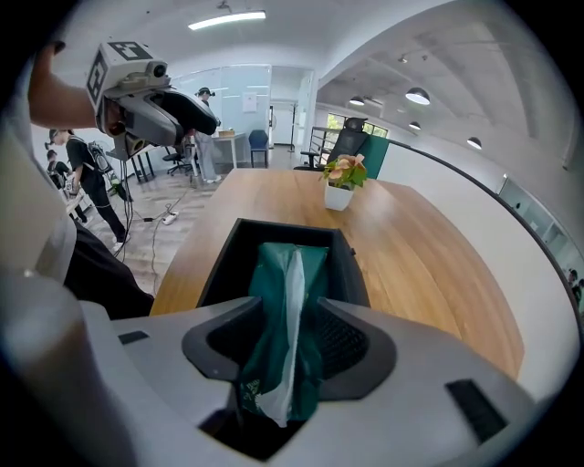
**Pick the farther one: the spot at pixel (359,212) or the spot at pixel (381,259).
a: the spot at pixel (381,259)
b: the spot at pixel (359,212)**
b: the spot at pixel (359,212)

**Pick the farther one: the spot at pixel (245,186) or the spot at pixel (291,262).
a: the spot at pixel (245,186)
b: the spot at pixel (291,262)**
a: the spot at pixel (245,186)

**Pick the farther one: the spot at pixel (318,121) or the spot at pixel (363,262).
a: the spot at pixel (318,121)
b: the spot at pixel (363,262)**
a: the spot at pixel (318,121)

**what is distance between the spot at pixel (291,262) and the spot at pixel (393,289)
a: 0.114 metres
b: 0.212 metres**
b: 0.212 metres

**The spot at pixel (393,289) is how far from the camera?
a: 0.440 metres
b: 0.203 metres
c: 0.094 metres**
b: 0.203 metres

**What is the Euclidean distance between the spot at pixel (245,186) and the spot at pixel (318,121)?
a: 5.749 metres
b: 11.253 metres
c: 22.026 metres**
a: 5.749 metres

